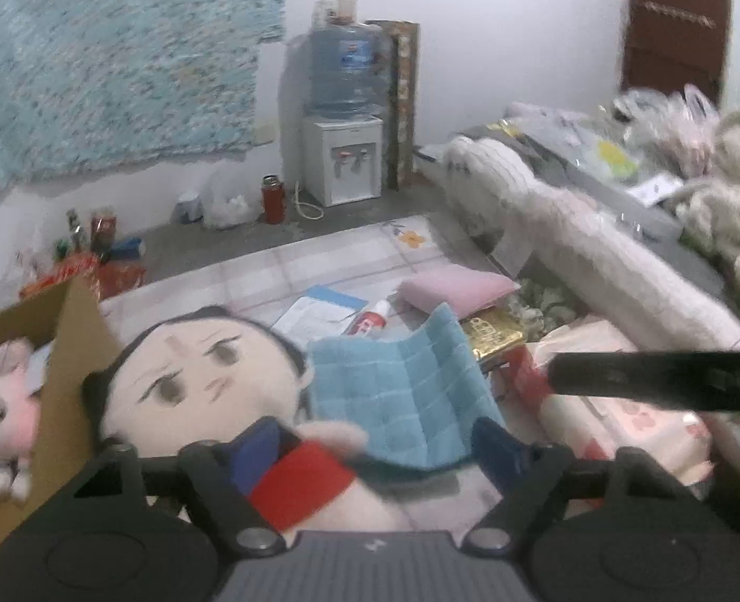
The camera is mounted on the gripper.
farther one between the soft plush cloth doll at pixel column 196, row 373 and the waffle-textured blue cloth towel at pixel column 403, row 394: waffle-textured blue cloth towel
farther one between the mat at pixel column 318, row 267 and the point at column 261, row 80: point at column 261, row 80
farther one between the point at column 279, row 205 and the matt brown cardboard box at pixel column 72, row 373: point at column 279, row 205
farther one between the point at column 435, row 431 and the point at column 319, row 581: point at column 435, row 431
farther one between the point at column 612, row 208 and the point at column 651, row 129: point at column 651, row 129
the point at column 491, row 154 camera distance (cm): 47.4
